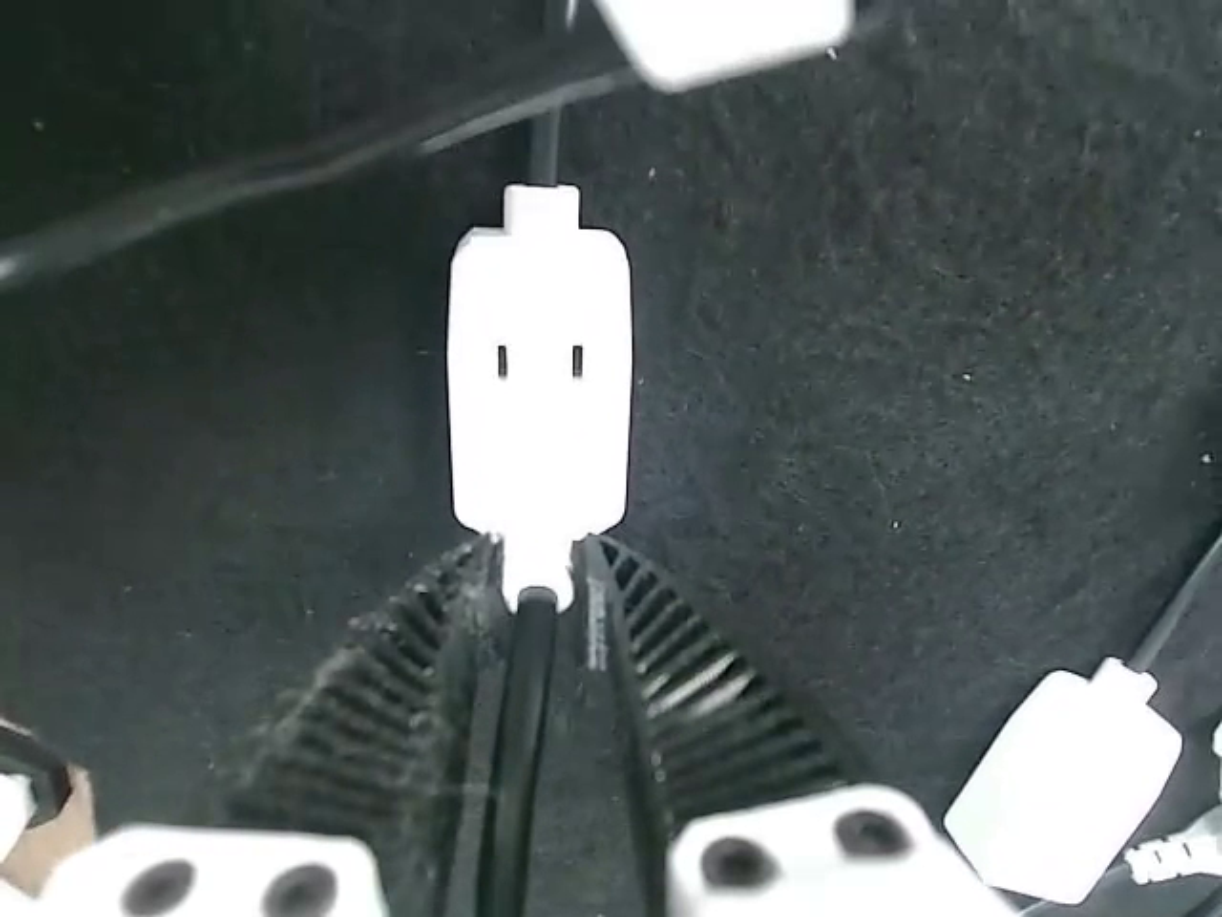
Question: To pick up the white outlet socket at pixel (541,373), how wide is it across? Roughly is fine.
Answer: approximately 29 mm

Question: From end to end, how long is the white outlet socket at pixel (541,373)? Roughly is fine.
Answer: approximately 62 mm

